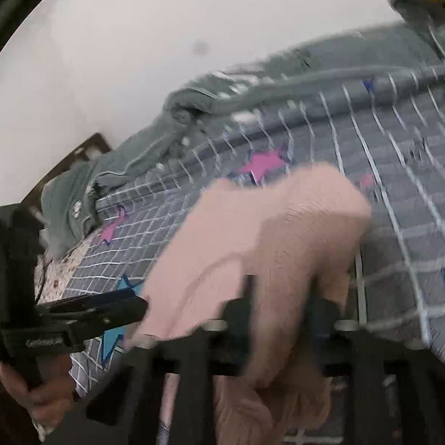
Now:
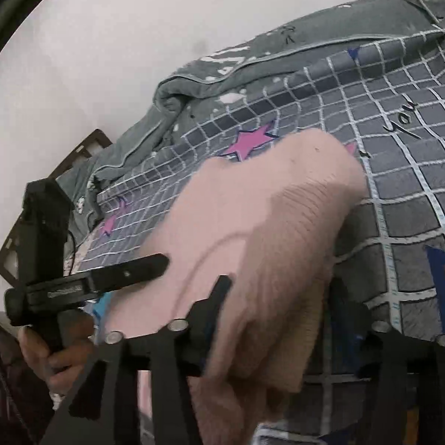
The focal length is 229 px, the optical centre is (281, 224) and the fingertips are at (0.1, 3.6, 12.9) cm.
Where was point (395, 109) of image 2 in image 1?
[406, 141]
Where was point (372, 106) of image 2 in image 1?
[385, 137]
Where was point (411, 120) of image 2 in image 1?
[420, 153]
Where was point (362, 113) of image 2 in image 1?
[376, 142]
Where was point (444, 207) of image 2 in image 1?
out of view
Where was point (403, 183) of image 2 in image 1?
[417, 211]
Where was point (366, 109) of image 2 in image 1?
[379, 138]
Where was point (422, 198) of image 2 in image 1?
[435, 226]
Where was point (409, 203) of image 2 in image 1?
[424, 229]
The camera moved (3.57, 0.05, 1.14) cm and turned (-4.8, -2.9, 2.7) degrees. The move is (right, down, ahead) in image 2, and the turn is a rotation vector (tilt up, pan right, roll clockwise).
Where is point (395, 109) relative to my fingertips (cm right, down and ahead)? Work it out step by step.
Same point in image 1: (406, 141)
Lens distortion: large, but it mostly cancels out here
Corrected for the turn = (406, 141) rotated by (4.8, 2.9, -2.7) degrees = (422, 109)
Shift in x = 422 − 395 = 27 px
Pixels from centre = 422 − 281 = 141 px
Depth = (focal length × move right − pixels from centre × move ahead) ÷ shift = (229 × 3.57 − 141 × 1.14) ÷ 27 = (817.53 − 160.74) ÷ 27 = 656.79 ÷ 27 = 24.3 cm
Right of the camera ≈ 14.8 cm
Down from the camera ≈ -15.0 cm
Offset = (right, down, depth) − fingertips = (14.8, -15.0, 24.3) − (0.1, 3.6, 12.9) = (14.7, -18.6, 11.4) cm
Is that point where the fingertips would close? no
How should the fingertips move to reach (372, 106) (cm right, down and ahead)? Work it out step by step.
Same point in image 1: (385, 137)
Lens distortion: large, but it mostly cancels out here
Corrected for the turn = (385, 137) rotated by (4.8, 2.9, -2.7) degrees = (399, 106)
Shift in x = 399 − 372 = 27 px
Pixels from centre = 399 − 281 = 118 px
Depth = (focal length × move right − pixels from centre × move ahead) ÷ shift = (229 × 3.57 − 118 × 1.14) ÷ 27 = (817.53 − 134.52) ÷ 27 = 683.01 ÷ 27 = 25.3 cm
Right of the camera ≈ 11.9 cm
Down from the camera ≈ -15.4 cm
Offset = (right, down, depth) − fingertips = (11.9, -15.4, 25.3) − (0.1, 3.6, 12.9) = (11.8, -19.0, 12.4) cm
Is that point where the fingertips would close? no
